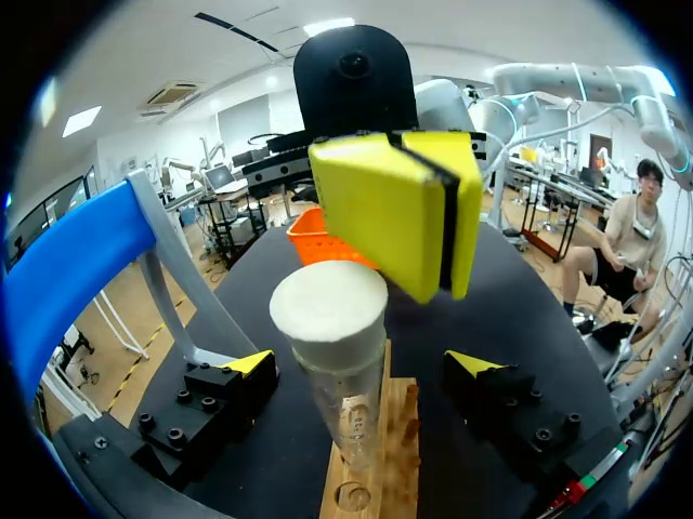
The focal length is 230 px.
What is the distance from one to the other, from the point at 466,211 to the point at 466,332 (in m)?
0.28

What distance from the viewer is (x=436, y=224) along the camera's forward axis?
6.3 cm

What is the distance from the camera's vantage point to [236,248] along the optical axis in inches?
87.44

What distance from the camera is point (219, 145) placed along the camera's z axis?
248.9 cm

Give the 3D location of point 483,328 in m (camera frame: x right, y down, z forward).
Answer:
(0.184, 0.085, 0.294)

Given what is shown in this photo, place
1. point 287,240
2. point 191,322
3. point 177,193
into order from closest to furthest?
point 191,322 < point 287,240 < point 177,193

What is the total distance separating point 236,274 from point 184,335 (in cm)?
24.0

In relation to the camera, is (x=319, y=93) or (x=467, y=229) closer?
(x=467, y=229)

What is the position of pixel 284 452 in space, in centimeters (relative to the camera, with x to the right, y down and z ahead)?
(-7.6, 18.8, 17.3)

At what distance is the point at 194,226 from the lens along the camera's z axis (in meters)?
3.54

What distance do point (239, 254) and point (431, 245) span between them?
2.43m

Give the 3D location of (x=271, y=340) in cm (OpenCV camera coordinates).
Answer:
(-12.7, 10.2, 31.0)

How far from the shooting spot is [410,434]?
155 mm

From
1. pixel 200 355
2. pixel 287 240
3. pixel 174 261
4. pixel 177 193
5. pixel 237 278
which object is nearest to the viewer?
pixel 174 261

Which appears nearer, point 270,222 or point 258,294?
point 258,294

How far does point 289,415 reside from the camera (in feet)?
0.69

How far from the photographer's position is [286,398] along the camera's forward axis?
0.23 m

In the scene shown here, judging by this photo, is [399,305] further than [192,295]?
Yes

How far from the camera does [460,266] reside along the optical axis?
6.7cm

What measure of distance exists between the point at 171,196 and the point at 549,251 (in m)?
6.19

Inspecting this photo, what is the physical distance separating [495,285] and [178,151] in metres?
5.85

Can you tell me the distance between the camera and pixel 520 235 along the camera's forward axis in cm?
193.0

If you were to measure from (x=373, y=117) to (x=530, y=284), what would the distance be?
1.404 ft
